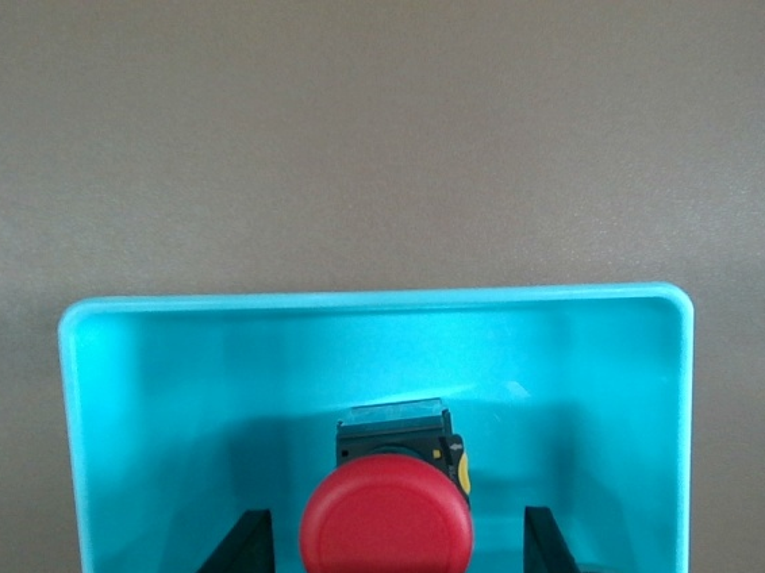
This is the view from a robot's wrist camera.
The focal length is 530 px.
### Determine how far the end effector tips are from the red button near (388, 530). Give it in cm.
5.4 centimetres from the fingertips.

